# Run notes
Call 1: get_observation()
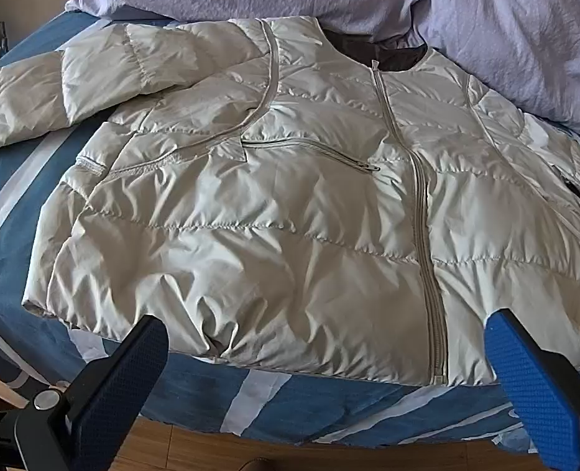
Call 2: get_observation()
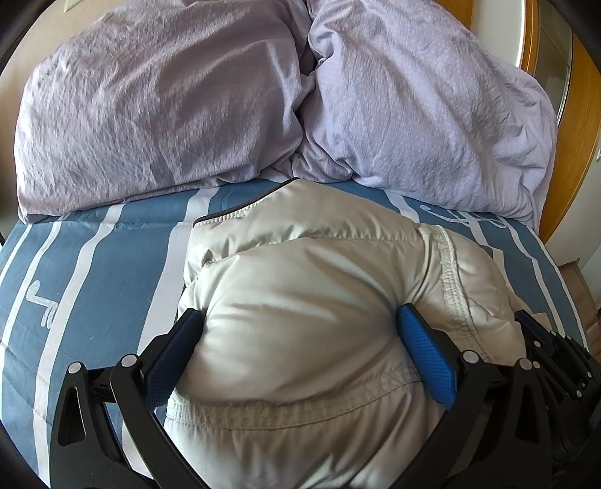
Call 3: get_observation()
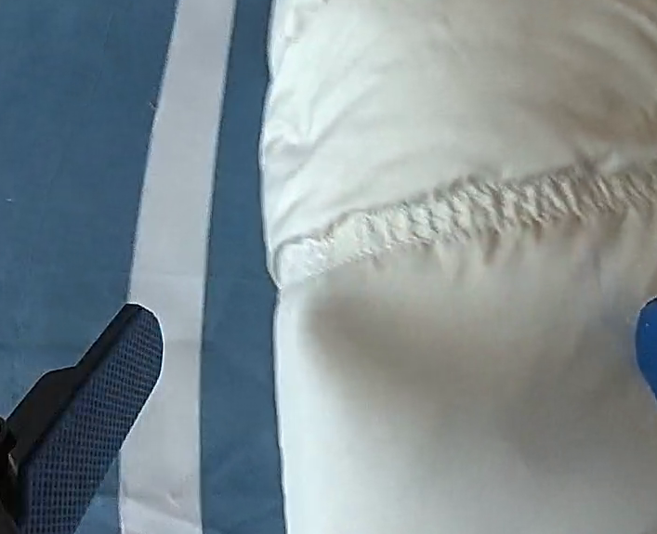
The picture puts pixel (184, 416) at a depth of 0.179 meters.
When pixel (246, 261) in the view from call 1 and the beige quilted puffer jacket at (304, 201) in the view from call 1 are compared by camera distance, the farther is the beige quilted puffer jacket at (304, 201) in the view from call 1.
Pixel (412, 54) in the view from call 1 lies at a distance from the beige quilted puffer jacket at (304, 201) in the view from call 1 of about 0.405 meters.
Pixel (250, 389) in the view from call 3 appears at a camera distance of 0.187 meters.
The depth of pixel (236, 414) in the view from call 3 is 0.182 meters.
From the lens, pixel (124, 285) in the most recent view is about 0.195 meters away.
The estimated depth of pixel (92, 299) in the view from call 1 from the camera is 0.198 meters.
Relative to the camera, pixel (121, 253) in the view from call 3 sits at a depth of 0.199 meters.
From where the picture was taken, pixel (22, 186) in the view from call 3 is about 0.201 meters away.
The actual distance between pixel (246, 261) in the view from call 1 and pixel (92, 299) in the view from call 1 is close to 0.096 meters.
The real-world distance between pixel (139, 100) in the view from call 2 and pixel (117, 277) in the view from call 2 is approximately 0.204 meters.
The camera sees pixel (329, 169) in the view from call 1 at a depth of 0.285 meters.
